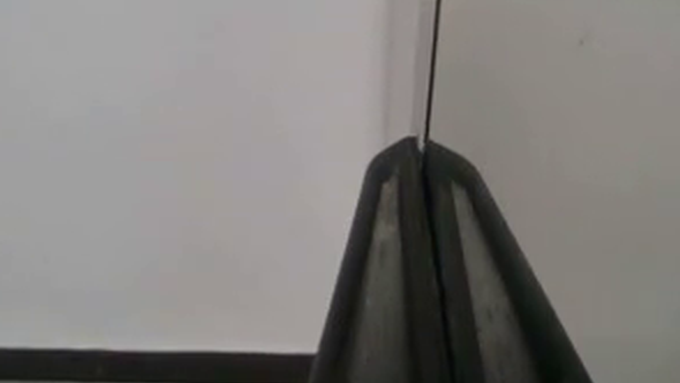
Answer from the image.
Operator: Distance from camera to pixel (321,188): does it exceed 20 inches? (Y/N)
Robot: Y
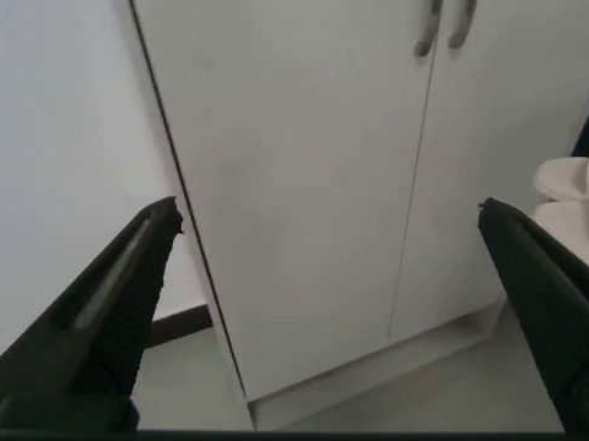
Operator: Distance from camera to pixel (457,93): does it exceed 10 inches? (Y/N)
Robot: Y
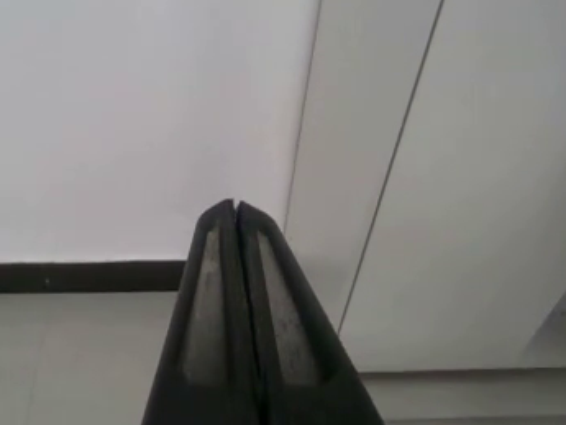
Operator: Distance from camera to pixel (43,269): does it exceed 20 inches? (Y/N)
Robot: Y
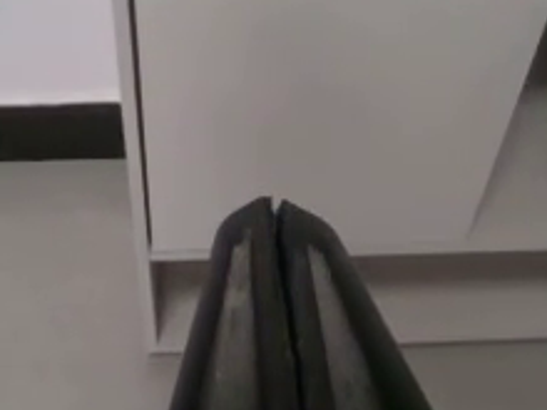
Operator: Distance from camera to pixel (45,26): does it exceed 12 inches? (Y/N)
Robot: Y
